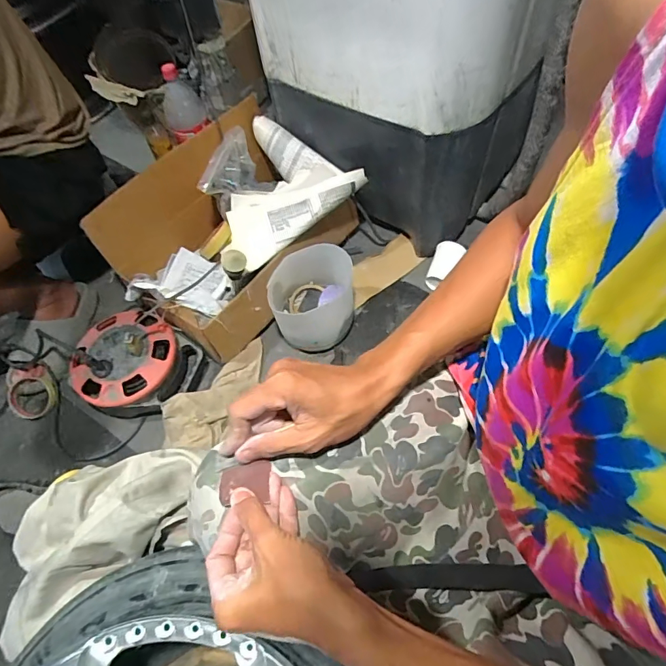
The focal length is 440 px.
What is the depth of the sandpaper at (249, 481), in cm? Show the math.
Edges: (219, 483), (269, 483)
Physical size ≈ 4.3 cm
Size in pixels = 269 − 219 = 50 px
Distance = focal length × physical size ÷ size in pixels = 440 × 4.3 ÷ 50 = 37.8 cm
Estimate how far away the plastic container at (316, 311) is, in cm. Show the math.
Edges: (313, 244), (312, 353)
Physical size ≈ 21.3 cm
Size in pixels = √((313 − 312)² + (353 − 244)²) = 109 px
Distance = focal length × physical size ÷ size in pixels = 440 × 21.3 ÷ 109 = 86.0 cm
